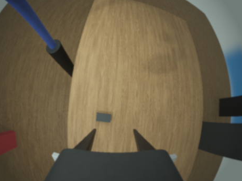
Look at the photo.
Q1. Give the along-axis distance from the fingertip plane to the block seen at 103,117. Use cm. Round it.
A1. About 26 cm, forward only.

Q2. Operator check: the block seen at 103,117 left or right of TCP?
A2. Going by the photo, left.

